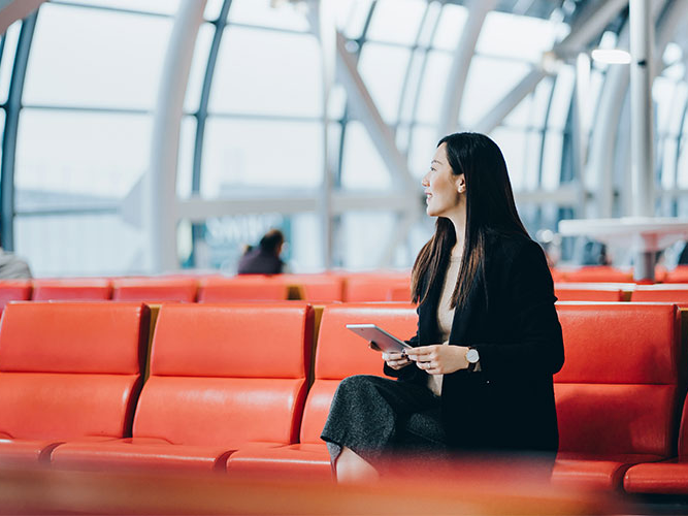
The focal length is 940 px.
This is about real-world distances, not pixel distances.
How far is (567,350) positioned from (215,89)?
15046 millimetres

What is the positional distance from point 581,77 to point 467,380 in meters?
19.1

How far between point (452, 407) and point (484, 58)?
20.9 m

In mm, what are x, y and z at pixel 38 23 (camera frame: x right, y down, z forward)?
(-4959, -3811, 15240)

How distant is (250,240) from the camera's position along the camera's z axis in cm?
2068

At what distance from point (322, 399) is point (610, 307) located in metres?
1.19

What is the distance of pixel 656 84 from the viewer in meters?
29.1

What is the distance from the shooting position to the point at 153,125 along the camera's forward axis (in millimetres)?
16358

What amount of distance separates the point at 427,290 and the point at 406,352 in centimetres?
39

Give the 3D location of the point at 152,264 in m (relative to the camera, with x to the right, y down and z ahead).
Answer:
(-3.49, 0.12, 17.03)

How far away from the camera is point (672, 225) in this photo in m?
8.05

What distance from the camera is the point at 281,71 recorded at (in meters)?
18.3

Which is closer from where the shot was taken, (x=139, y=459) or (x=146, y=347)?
(x=139, y=459)

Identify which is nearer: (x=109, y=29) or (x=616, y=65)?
(x=109, y=29)

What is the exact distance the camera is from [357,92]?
1939 centimetres

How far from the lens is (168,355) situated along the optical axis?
4065 mm

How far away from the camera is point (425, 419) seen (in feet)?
9.71

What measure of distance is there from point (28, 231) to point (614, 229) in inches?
427

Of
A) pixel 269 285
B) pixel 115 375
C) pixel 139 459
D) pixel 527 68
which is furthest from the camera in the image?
pixel 527 68

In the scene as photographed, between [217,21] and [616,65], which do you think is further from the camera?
[616,65]

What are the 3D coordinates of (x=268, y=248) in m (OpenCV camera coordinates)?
(-0.88, -0.11, 10.90)

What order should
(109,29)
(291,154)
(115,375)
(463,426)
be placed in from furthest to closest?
(291,154) > (109,29) > (115,375) > (463,426)

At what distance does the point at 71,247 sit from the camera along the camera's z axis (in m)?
16.7
